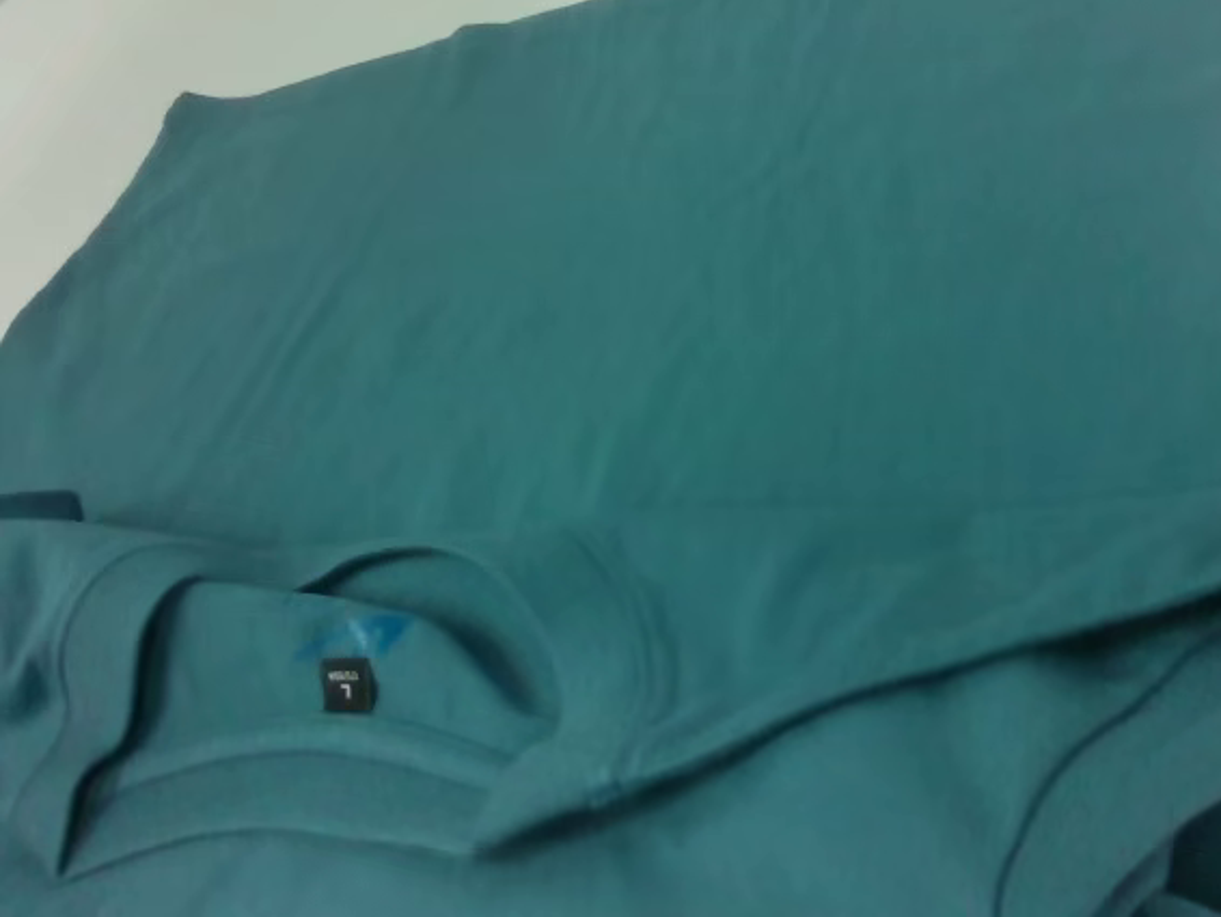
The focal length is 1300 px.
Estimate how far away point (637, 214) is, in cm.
46.8
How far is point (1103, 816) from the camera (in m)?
0.255
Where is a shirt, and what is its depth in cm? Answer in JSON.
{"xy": [756, 249], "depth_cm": 43.1}
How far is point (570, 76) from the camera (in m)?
0.569
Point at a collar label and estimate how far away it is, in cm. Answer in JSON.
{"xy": [348, 687], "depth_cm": 36.1}
